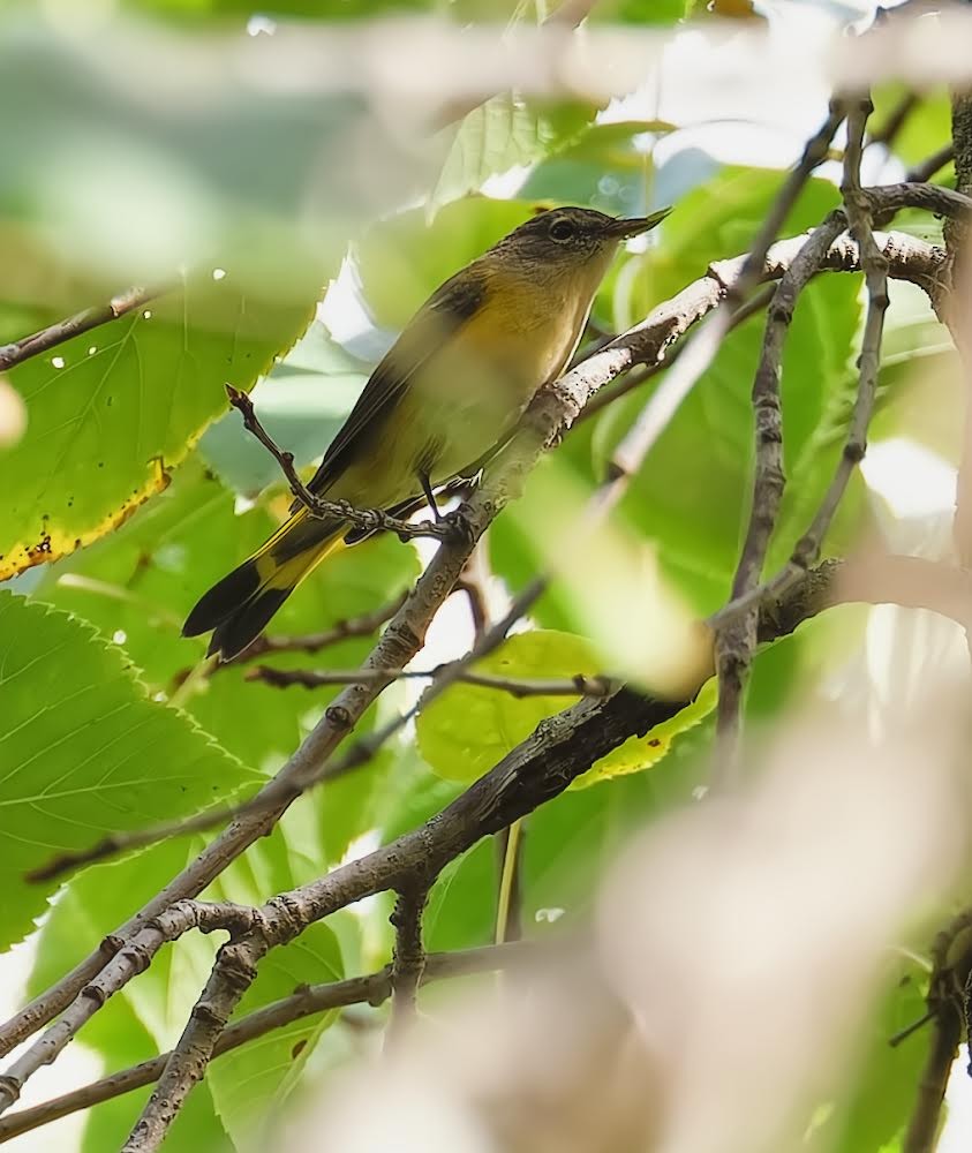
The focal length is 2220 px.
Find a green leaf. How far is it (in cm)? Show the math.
Position in the image: (513, 717)
Edge pixels: (419, 717), (714, 706)
Size in pixels = sqrt((714 - 419)**2 + (717 - 706)**2) = 295 px
Real size ~ 7.1 cm
Depth = focal length * real size / size in pixels = 2220 * 7.1 / 295 = 53.4 cm
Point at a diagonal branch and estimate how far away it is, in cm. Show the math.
Position in the image: (761, 489)
Edge pixels: (720, 784), (835, 212)
Size in pixels = sqrt((835 - 720)**2 + (784 - 212)**2) = 583 px
Real size ~ 10.4 cm
Depth = focal length * real size / size in pixels = 2220 * 10.4 / 583 = 39.6 cm
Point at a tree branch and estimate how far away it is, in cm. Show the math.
Position in the image: (866, 376)
Edge pixels: (778, 593), (871, 104)
Size in pixels = sqrt((871 - 778)**2 + (593 - 104)**2) = 498 px
Real size ~ 9.1 cm
Depth = focal length * real size / size in pixels = 2220 * 9.1 / 498 = 40.6 cm
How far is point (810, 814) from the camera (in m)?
0.262
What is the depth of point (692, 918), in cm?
25.1
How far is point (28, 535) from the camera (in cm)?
52.3
